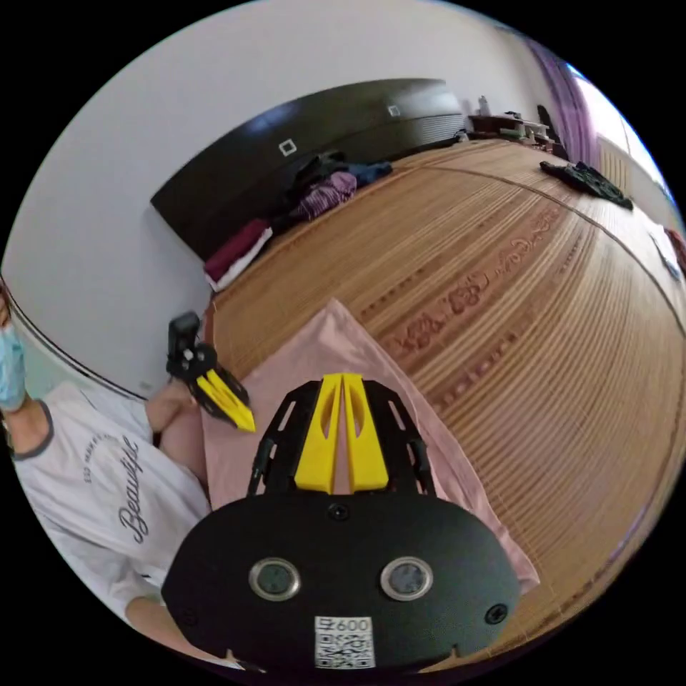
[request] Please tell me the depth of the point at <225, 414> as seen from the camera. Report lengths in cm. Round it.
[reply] The camera is 28 centimetres from the point at <225, 414>.
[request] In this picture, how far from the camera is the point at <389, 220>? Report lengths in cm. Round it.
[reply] Approximately 49 centimetres.
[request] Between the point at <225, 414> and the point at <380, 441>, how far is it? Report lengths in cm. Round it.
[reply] approx 30 centimetres
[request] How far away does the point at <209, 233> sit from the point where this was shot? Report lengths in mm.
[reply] I'd say 958 millimetres.
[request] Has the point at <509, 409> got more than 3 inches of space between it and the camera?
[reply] yes
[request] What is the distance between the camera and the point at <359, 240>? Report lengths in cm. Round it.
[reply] Roughly 49 centimetres from the viewpoint.
